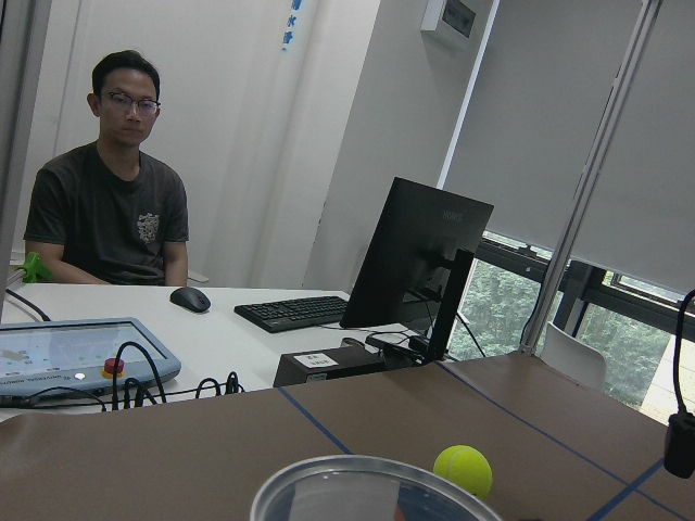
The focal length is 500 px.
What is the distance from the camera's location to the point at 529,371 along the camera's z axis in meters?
1.167

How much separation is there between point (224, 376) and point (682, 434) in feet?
2.417

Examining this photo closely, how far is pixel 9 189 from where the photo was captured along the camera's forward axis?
0.436 m

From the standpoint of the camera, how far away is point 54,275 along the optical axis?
1.357 meters

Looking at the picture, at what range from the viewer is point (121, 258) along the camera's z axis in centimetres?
153.9

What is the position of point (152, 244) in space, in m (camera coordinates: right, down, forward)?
(-0.627, -0.058, 1.621)

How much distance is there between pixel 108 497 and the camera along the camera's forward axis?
46.3cm

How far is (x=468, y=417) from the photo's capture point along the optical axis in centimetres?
84.2

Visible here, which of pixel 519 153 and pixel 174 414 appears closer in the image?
pixel 174 414

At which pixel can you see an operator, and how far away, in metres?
(110, 185), 1.493 metres

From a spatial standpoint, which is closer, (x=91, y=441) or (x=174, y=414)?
(x=91, y=441)

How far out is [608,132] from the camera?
3.862 feet

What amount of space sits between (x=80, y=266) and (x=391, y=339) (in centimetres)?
94.0

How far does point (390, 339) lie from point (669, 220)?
4.889 ft

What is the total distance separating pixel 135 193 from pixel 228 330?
2.135ft

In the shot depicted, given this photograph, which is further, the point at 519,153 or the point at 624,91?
the point at 519,153

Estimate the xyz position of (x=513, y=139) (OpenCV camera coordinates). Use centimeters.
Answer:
(84.5, -63.0, 257.5)

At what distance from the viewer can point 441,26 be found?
240.8 cm
